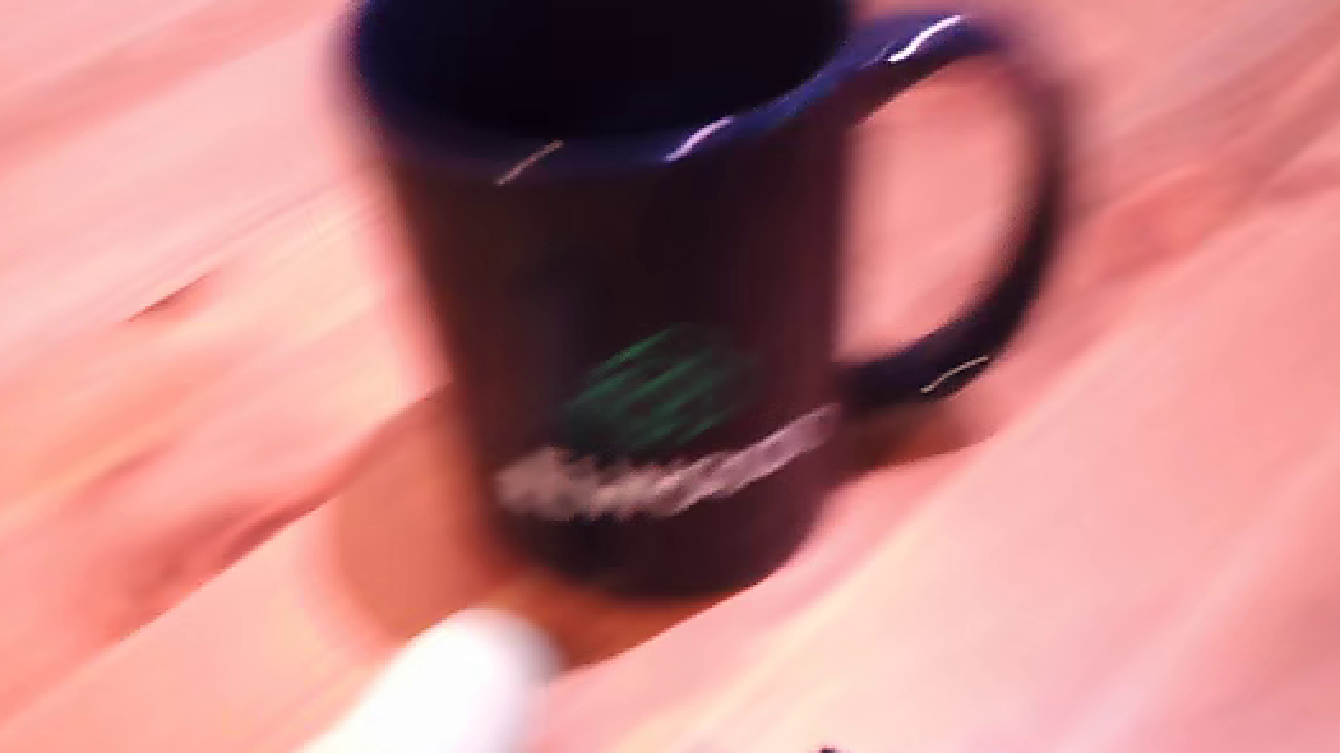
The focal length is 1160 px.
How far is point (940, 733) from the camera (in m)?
0.195
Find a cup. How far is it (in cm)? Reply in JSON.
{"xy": [652, 246], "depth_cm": 15.9}
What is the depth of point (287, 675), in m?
0.220
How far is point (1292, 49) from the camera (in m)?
0.318
